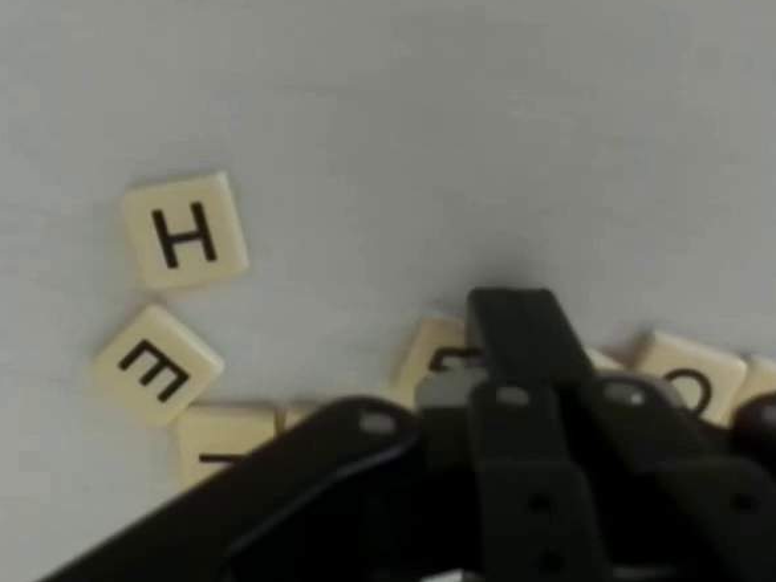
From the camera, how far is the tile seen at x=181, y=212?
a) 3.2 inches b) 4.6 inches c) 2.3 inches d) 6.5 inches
d
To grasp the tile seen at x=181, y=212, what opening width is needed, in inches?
0.8 inches
